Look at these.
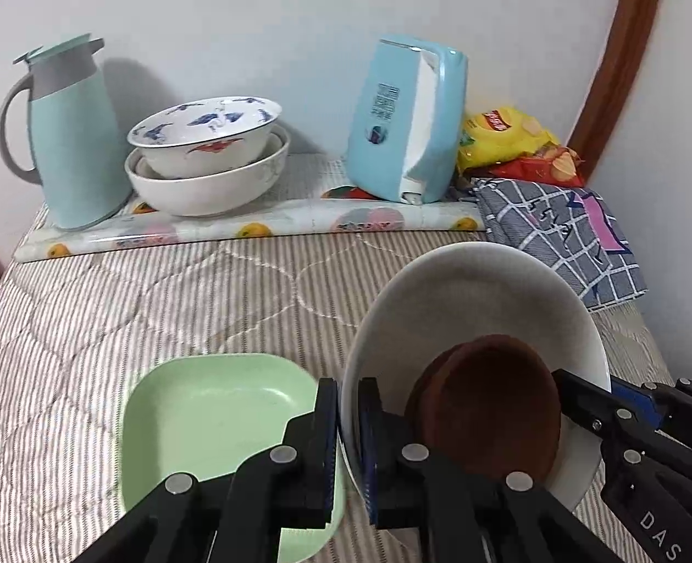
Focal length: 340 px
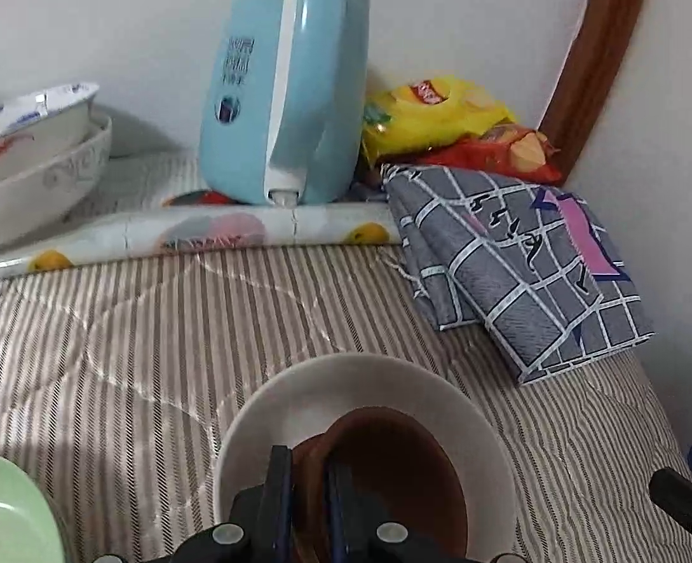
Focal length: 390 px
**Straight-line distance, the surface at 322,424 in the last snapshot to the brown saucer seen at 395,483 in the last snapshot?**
I get 47 mm.

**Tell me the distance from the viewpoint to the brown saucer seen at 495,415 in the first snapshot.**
I'd estimate 120 mm.

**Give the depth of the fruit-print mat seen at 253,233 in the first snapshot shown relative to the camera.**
Depth: 341 mm.

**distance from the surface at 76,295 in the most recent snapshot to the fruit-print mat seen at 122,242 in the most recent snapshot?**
About 50 mm apart.

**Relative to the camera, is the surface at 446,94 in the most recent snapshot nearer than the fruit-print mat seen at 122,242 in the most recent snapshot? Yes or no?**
no

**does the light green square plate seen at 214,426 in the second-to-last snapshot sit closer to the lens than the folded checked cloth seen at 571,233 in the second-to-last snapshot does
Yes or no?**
yes

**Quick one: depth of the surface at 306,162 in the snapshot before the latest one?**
Close to 468 mm.

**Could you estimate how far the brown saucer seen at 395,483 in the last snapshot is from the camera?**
It's roughly 130 mm from the lens.

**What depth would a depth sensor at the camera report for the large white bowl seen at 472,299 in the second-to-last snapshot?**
It's about 141 mm away.

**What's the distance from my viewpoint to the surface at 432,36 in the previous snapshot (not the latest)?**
Close to 386 mm.

